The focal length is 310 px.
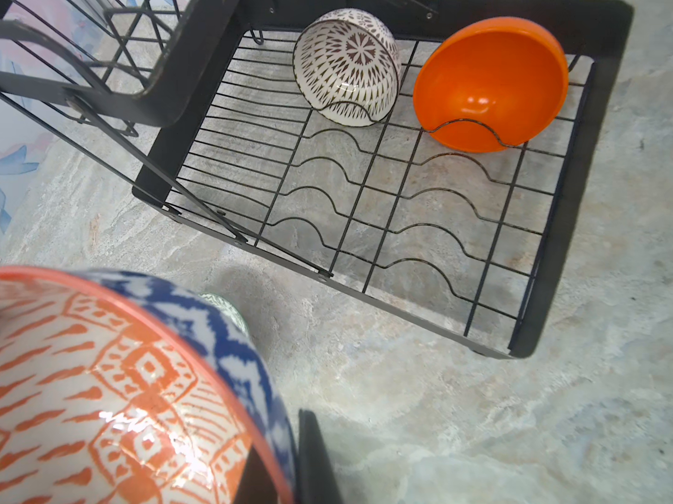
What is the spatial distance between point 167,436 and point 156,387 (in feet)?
0.065

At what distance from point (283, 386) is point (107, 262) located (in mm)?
302

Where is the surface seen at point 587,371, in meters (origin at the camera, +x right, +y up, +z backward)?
(0.201, -0.091, -0.289)

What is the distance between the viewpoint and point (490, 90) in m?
0.306

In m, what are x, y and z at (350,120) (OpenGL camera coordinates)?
(0.013, 0.142, -0.368)

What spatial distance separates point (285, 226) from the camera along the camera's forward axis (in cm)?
36.6

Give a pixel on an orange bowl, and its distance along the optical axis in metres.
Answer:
(490, 83), 0.301 metres

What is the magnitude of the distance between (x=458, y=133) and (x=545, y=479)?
0.944 feet

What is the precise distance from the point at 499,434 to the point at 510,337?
76mm

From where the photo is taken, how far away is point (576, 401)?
0.934 feet

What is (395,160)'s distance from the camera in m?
0.354

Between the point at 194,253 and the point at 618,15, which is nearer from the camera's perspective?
the point at 618,15

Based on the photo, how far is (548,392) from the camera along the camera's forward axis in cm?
28.9

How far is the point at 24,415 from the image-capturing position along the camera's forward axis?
0.093m

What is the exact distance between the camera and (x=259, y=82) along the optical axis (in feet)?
1.405

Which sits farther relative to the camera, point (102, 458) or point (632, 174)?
point (632, 174)

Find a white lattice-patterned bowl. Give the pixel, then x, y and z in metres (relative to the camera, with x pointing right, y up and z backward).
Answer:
(348, 67), at (0.010, 0.188, -0.346)

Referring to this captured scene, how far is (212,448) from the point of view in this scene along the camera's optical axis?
0.363ft
